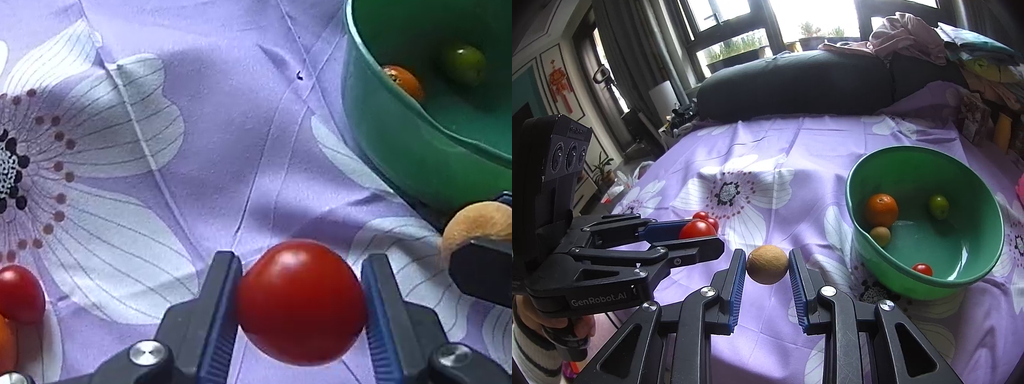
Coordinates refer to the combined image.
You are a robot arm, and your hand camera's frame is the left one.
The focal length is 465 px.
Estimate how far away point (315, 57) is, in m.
0.35
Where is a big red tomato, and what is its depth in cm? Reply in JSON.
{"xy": [302, 299], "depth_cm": 10.0}
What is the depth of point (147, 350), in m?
0.08
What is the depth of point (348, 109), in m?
0.28
